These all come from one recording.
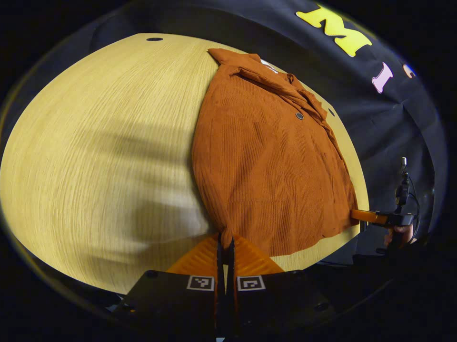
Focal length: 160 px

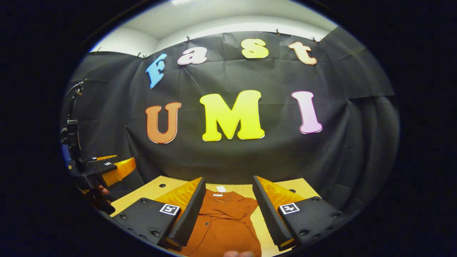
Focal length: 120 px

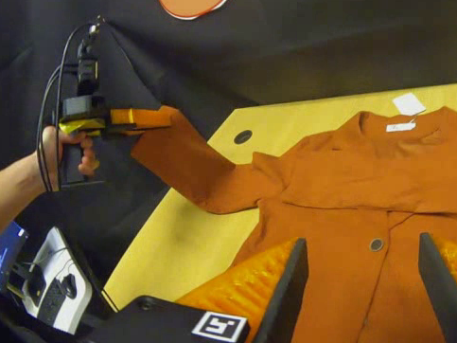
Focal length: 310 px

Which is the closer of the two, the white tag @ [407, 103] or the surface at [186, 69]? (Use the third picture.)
The white tag @ [407, 103] is the nearer one.
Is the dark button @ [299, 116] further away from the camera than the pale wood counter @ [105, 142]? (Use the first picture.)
Yes.
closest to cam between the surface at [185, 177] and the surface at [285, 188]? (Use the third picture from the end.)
The surface at [185, 177] is closer to the camera.
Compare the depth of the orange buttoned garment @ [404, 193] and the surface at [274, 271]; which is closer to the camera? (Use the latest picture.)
The surface at [274, 271] is the nearer one.
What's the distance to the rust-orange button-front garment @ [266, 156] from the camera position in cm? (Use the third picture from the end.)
That's 19.9cm.
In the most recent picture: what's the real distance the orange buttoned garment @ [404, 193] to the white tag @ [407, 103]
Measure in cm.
Looks like 28.2cm.
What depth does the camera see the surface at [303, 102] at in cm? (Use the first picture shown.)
It's roughly 32.7cm from the lens.
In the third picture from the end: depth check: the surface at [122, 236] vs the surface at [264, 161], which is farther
The surface at [264, 161] lies farther out.
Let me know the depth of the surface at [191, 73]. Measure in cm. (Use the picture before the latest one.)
About 68.7cm.
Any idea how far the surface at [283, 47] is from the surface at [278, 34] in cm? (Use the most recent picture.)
About 3.9cm.
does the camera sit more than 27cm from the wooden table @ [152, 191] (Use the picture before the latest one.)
Yes.
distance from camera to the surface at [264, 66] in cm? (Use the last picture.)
71.7cm.
